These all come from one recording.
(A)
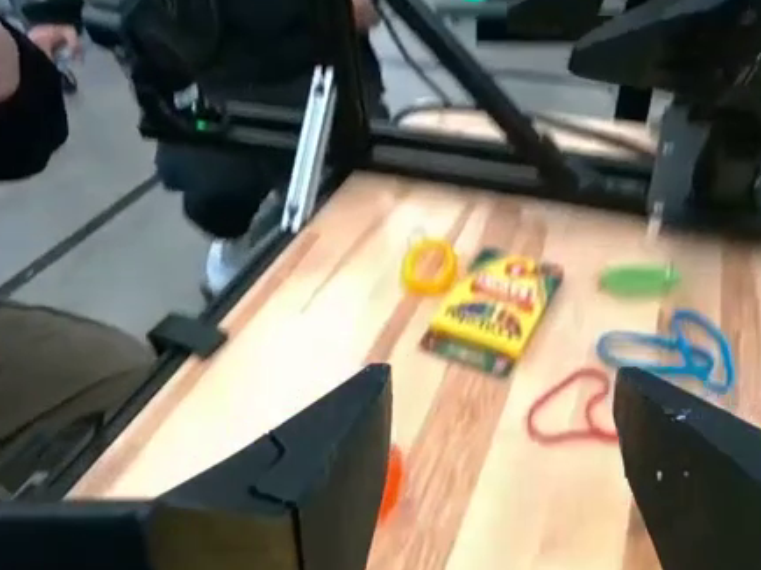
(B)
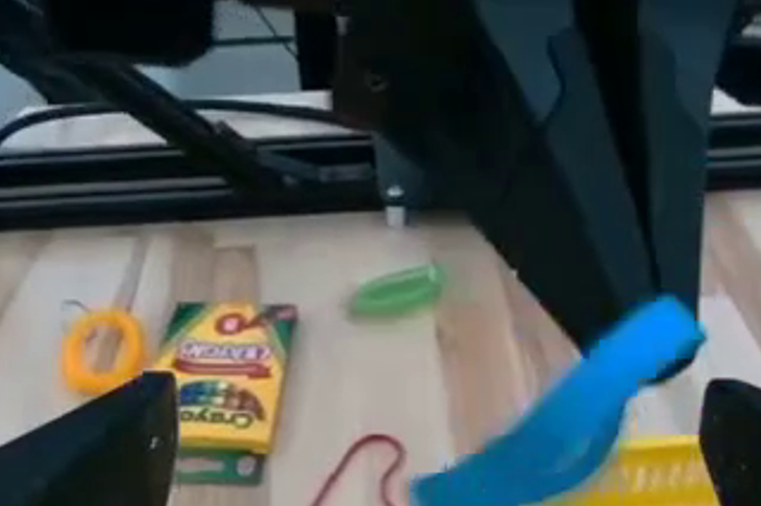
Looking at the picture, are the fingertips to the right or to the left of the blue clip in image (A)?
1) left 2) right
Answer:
1
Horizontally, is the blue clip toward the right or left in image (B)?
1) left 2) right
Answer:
2
